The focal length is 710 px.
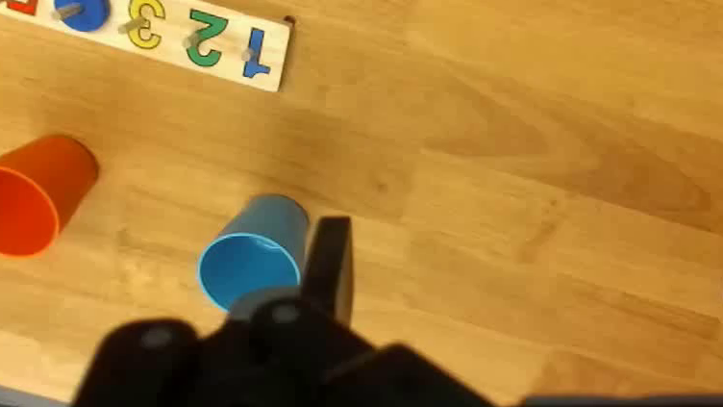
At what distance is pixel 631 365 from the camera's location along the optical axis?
0.628 metres

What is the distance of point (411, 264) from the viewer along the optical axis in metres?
0.611

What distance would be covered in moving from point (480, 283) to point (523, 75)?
0.627ft

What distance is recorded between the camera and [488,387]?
66.5cm

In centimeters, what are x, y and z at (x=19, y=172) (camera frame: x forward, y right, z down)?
(52.0, -24.0, -2.3)

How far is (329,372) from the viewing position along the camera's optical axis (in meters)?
0.099

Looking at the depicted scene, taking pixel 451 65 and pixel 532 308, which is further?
pixel 532 308

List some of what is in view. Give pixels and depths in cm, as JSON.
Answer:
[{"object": "orange cup", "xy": [61, 169], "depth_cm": 54.7}, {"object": "blue cup", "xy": [277, 221], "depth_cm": 54.9}]

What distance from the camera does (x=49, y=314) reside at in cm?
69.5

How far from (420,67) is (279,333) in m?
0.435

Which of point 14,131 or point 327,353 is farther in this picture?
point 14,131

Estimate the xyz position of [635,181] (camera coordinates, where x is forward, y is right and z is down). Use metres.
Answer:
(0.541, 0.217, -0.017)

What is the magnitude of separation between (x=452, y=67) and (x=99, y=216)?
1.096 ft

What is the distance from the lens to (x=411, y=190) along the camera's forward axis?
0.577 m

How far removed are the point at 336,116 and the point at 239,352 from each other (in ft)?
1.477

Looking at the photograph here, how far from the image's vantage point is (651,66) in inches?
19.50

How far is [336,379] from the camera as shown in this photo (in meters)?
0.094

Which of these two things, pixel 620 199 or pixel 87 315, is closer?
pixel 620 199
